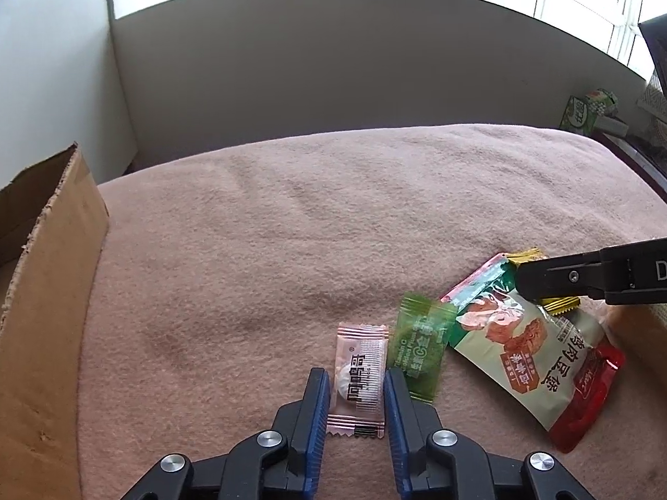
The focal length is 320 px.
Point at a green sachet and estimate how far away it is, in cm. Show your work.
Pixel: (417, 351)
Opposite edges: (389, 339), (444, 353)
Size in the image = √((444 − 389)² + (353 − 339)²) = 57 px
True size ≈ 2.4 cm
Distance = focal length × true size / size in the image = 320 × 2.4 / 57 = 13.5 cm
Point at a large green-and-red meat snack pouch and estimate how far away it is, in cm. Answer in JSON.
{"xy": [530, 361], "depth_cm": 12.3}
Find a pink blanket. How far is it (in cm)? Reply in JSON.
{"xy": [311, 220], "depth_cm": 18.0}
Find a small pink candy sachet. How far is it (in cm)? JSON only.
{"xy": [360, 361], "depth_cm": 12.8}
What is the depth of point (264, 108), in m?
0.558
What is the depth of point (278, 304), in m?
0.146
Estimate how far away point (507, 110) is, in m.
0.657
